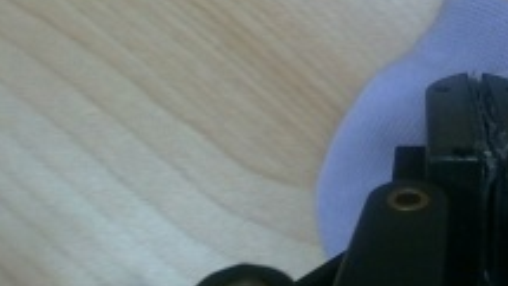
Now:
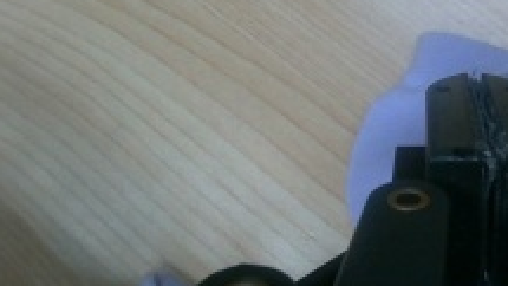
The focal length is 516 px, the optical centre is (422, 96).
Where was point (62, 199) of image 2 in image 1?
out of view
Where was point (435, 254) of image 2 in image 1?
on the gripper
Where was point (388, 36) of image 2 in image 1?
out of view
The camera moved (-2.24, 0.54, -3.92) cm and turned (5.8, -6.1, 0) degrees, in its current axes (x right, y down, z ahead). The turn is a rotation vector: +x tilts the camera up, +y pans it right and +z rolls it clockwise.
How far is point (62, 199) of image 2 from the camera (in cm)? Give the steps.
In image 1: out of view, so can't triangulate
Depth by eye ≈ 16.7 cm
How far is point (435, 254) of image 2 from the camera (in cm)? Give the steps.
In image 1: it moves with the camera, so can't triangulate
Depth by eye ≈ 6.1 cm
